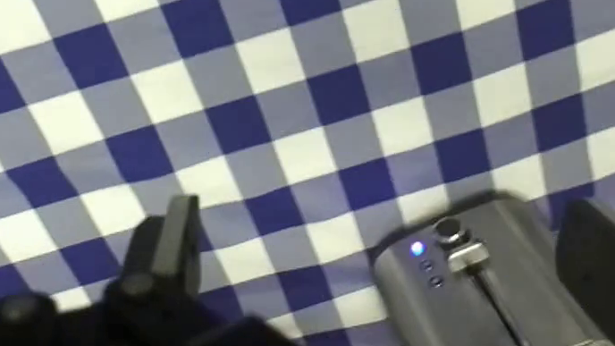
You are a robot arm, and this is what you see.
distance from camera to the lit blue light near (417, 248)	0.541 m
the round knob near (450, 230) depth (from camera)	0.526 m
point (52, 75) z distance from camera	0.462 m
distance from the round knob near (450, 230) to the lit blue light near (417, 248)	0.032 m
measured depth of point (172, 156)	0.511 m
